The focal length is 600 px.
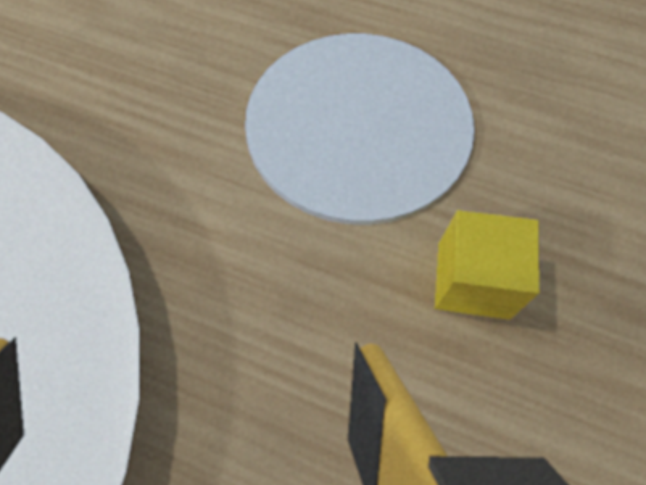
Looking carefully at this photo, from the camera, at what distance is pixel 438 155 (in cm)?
26.1

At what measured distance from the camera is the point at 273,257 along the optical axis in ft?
0.787

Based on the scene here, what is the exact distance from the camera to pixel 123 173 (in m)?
0.253

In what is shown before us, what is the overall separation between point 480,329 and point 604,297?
0.049 metres

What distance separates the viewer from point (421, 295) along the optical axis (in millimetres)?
237

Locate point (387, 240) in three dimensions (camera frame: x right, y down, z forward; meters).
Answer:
(0.025, 0.000, 0.246)

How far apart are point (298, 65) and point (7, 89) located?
135 millimetres

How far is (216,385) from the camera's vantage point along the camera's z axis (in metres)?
0.215

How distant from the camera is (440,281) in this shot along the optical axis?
0.759 feet

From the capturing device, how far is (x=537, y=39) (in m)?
0.297

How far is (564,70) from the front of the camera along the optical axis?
29.0 cm

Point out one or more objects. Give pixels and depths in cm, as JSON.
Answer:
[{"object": "coaster", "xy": [358, 129], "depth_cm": 26.5}, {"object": "block", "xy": [487, 265], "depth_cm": 21.3}]

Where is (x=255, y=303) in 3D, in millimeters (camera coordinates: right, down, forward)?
(-26, 24, 231)
